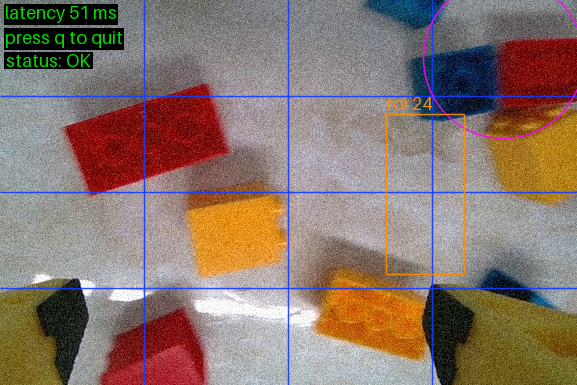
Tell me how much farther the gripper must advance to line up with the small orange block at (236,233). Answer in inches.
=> approximately 2.8 in
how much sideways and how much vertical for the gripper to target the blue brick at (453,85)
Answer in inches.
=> right: 3.7 in, up: 0.9 in
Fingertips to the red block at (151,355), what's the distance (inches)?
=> approximately 4.2 in
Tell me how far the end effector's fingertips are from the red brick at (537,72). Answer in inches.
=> approximately 7.4 in
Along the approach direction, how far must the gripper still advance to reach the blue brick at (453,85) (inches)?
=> approximately 4.5 in
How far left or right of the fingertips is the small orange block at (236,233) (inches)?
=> left: 0.3 in
